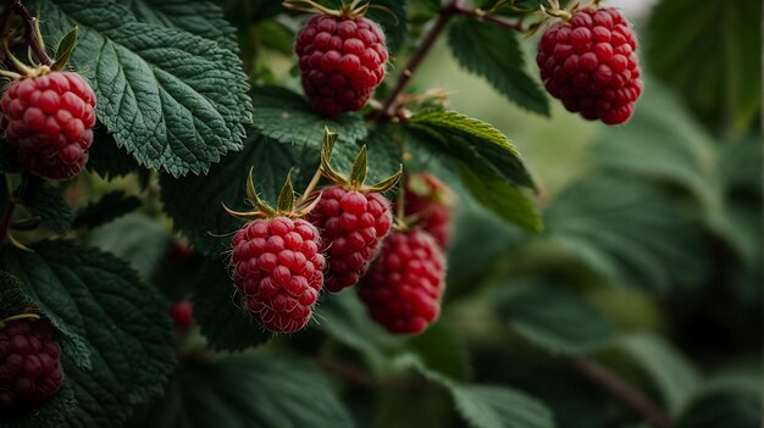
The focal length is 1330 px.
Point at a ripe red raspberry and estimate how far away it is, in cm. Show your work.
Pixel: (278, 271)
Endpoints: (272, 218), (286, 332)
Size in pixels = √((286 − 272)² + (332 − 218)²) = 115 px
Actual size ≈ 2.1 cm
Distance from the camera = focal length × actual size / size in pixels = 1330 × 2.1 / 115 = 24.3 cm
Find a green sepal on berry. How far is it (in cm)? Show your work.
Pixel: (282, 203)
Endpoints: (221, 204), (320, 198)
Size in pixels = √((320 − 221)² + (204 − 198)²) = 99 px
Actual size ≈ 1.9 cm
Distance from the camera = focal length × actual size / size in pixels = 1330 × 1.9 / 99 = 25.5 cm
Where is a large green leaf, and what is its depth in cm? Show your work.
Pixel: (626, 233)
Endpoints: (554, 200), (706, 270)
Size in pixels = √((706 − 554)² + (270 − 200)²) = 167 px
Actual size ≈ 5.5 cm
Distance from the camera = focal length × actual size / size in pixels = 1330 × 5.5 / 167 = 43.8 cm
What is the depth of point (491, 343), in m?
0.456
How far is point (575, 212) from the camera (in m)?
0.444
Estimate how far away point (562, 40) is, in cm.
27.1
